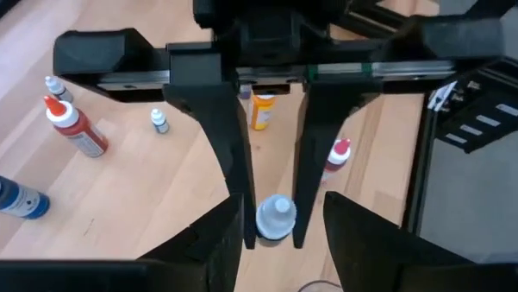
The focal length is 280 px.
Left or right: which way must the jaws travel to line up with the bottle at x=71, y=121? left
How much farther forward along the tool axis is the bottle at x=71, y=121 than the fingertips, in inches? 8.3
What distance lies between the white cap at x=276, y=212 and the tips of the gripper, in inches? 0.3
